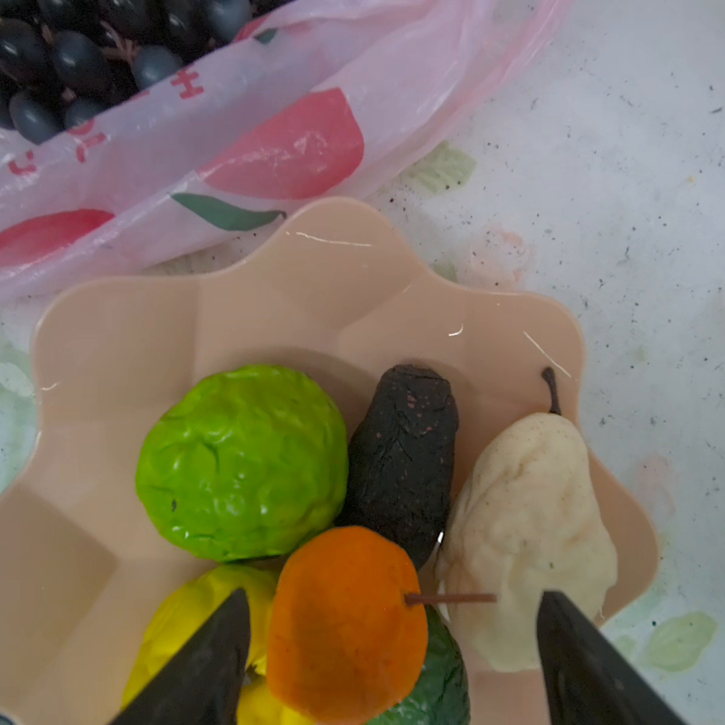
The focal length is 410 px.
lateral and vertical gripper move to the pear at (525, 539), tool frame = 4.6 cm to the right, 2.0 cm down
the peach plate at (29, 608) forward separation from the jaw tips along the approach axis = 3.1 cm
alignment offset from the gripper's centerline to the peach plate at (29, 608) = 12.3 cm to the left, 3.8 cm down
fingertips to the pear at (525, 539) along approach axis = 4.0 cm
